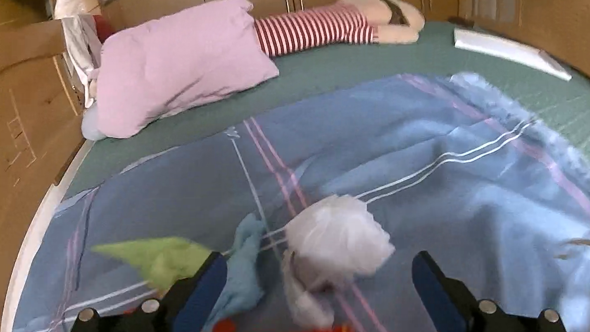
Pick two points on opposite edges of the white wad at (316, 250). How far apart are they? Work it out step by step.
Physical span ≈ 6.0 cm
Opposite edges: (286, 224), (351, 281)
Span in pixels = √((351 - 286)² + (281 - 224)²) = 86 px
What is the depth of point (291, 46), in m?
0.712
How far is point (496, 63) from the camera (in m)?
0.574
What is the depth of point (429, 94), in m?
0.416
